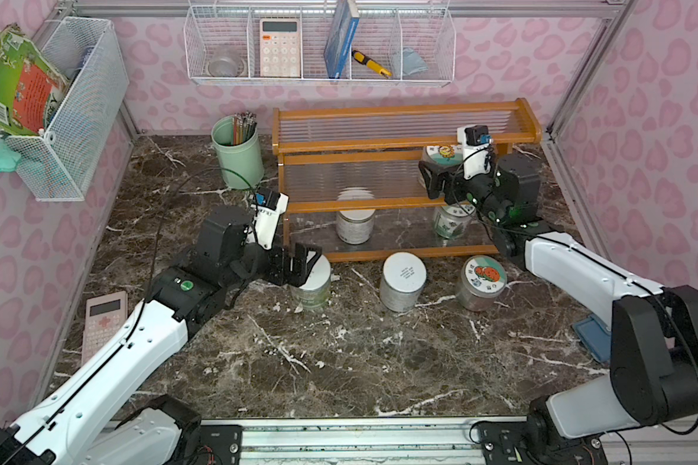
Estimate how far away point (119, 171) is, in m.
1.208
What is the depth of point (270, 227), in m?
0.694
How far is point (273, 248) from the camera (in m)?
0.682
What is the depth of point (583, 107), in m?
1.163
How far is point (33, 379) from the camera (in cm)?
86.3
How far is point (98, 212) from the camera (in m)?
1.114
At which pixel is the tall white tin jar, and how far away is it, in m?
(402, 282), 0.845 m
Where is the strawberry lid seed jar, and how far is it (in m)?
(480, 273), 0.864 m
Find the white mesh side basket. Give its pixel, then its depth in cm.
(59, 163), 74.2 cm
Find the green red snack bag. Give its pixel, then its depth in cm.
(21, 82), 74.7 cm
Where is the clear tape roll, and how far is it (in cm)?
(221, 67), 97.9 cm
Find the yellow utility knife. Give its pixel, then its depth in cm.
(360, 57), 98.7 cm
